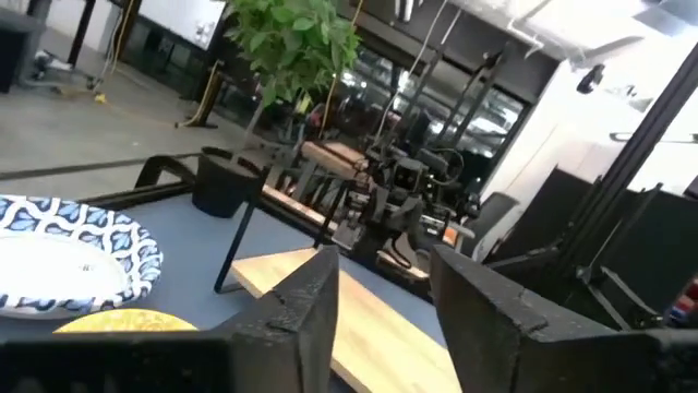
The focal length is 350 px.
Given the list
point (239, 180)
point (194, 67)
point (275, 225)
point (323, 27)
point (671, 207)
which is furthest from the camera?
point (194, 67)

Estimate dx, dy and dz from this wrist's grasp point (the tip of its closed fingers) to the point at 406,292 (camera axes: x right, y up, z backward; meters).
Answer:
(0.106, -0.178, -0.648)

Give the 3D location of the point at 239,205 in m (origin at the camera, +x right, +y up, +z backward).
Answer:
(-0.218, -0.011, -0.683)

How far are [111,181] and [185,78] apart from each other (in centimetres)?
219.0

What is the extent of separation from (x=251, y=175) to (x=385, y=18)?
3322mm

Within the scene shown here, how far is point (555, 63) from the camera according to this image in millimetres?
3294

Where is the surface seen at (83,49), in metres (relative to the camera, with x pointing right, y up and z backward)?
(-2.905, 1.622, -3.772)

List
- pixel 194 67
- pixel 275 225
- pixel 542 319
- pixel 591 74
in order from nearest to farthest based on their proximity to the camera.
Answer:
pixel 542 319 < pixel 275 225 < pixel 591 74 < pixel 194 67

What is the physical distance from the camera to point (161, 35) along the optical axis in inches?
153.26

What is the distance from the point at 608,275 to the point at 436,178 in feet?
1.528

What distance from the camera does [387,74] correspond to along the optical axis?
3.421 m

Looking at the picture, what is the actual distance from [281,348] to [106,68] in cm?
487.2

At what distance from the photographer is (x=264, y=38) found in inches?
21.86

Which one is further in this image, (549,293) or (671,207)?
(671,207)

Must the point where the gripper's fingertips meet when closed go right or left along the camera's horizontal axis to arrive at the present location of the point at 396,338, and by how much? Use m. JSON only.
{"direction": "right", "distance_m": 0.050}

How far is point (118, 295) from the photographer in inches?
12.34

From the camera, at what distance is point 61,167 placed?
204.6cm

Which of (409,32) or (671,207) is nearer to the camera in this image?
(671,207)

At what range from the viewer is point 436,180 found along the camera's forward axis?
667mm

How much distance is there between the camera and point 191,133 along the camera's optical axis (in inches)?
153.81

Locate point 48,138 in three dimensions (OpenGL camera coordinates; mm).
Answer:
(-1991, 405, -2289)

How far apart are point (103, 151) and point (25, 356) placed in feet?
9.938

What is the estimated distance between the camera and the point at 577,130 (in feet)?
9.703

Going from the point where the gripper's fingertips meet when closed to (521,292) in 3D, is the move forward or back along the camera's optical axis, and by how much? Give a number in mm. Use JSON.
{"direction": "back", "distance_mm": 35}

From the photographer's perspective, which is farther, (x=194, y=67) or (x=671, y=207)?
(x=194, y=67)

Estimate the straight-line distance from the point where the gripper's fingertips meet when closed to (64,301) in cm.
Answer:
30.1

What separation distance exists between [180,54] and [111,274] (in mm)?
4270
